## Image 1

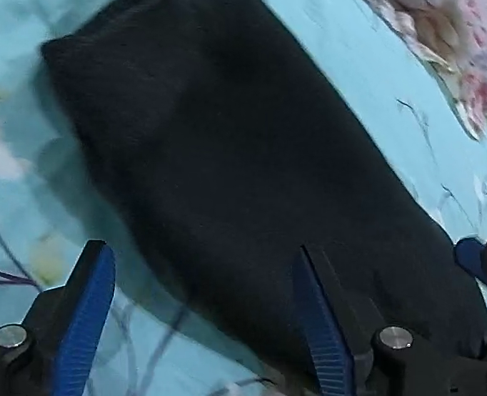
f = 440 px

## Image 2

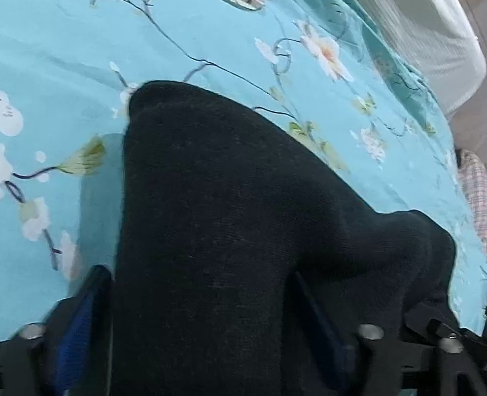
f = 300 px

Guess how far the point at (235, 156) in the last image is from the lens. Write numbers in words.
one hundred four millimetres
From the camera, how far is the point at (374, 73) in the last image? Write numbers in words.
five hundred forty millimetres
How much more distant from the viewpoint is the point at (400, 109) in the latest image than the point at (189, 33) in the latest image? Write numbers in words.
three hundred three millimetres
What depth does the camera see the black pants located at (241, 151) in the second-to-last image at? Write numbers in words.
one hundred eighty-five millimetres
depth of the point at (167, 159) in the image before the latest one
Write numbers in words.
one hundred fifty-four millimetres
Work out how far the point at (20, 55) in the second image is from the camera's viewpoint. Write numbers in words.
one hundred twenty millimetres
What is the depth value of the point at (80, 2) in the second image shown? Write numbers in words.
one hundred sixty-one millimetres
